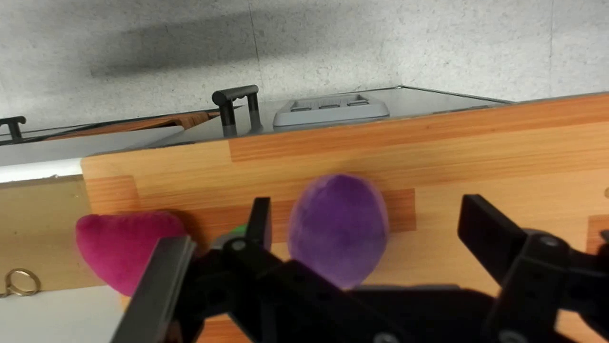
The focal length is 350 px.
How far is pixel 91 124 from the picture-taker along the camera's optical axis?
763 millimetres

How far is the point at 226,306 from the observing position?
4.50 inches

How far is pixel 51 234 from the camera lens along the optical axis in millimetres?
364

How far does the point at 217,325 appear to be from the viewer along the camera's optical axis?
273mm

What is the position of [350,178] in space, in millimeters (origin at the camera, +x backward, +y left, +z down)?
(-211, -28, 4)

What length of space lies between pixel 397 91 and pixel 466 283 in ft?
1.648

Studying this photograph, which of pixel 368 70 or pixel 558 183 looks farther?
pixel 368 70

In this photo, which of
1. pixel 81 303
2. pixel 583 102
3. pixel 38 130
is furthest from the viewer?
pixel 38 130

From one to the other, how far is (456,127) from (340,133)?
7.4cm

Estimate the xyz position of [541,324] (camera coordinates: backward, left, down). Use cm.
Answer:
(-7.3, -5.0, 3.2)

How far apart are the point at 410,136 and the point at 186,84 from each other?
0.683m

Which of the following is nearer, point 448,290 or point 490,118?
point 448,290

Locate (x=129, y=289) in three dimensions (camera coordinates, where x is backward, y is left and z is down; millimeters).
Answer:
(-218, 109, 73)

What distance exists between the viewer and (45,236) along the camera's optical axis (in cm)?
36.5

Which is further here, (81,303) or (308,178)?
(81,303)

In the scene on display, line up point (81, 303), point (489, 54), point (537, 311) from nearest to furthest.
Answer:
point (537, 311)
point (81, 303)
point (489, 54)

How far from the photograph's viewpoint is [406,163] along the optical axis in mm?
231

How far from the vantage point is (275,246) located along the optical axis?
252mm

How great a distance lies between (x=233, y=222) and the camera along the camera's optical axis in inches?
9.78

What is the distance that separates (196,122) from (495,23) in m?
0.651

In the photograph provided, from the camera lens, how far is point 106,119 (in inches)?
32.27

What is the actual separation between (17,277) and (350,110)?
1.322 ft

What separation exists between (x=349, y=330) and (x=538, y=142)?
0.707 feet
